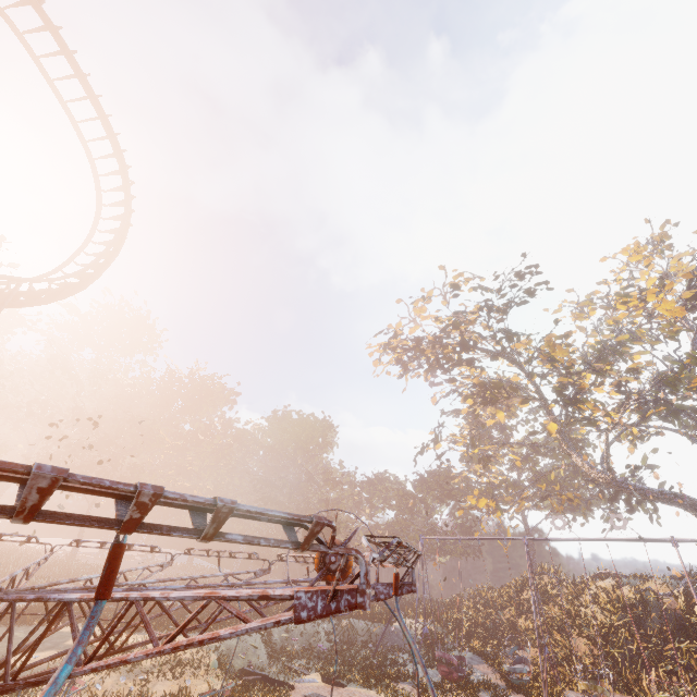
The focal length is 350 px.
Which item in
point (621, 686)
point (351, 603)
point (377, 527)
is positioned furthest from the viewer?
point (377, 527)

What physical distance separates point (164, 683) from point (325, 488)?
48.0m

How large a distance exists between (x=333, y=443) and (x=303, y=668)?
47.5 metres

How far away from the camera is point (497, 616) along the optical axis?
89.7 ft

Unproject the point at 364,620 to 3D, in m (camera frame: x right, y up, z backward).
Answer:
(1.10, -18.93, -24.28)

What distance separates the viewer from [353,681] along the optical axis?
1525 centimetres

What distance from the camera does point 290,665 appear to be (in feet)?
53.1

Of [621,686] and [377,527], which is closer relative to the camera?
[621,686]

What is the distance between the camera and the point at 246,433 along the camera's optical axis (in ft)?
256

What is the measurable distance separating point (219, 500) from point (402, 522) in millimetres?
65228

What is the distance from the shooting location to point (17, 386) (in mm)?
47062

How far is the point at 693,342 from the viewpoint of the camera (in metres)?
30.5

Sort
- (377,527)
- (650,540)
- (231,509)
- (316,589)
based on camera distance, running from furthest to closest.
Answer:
(377,527) → (650,540) → (316,589) → (231,509)

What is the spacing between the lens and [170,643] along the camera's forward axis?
235 cm

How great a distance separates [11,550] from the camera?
136ft

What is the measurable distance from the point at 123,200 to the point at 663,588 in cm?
3923

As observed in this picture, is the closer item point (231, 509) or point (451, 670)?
point (231, 509)

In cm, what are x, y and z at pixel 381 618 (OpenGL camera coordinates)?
(241, -1958, -2531)

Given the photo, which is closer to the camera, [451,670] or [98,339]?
[451,670]

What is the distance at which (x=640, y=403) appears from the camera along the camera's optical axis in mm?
26578

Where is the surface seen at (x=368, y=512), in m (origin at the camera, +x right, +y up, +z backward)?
(4.15, -33.77, -71.81)

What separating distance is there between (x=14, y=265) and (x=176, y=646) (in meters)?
32.7

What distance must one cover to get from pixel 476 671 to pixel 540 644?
233 inches
